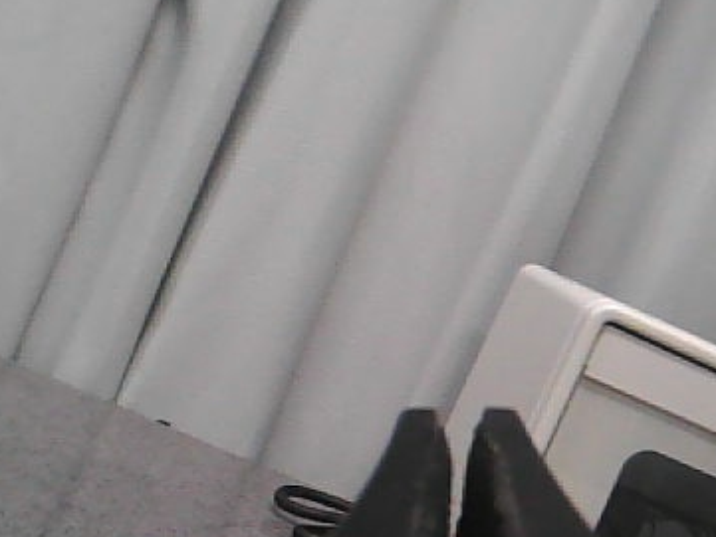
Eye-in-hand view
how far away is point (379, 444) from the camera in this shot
About 71.6 cm
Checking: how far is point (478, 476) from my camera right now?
About 9.6 cm
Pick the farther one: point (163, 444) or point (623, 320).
Point (163, 444)
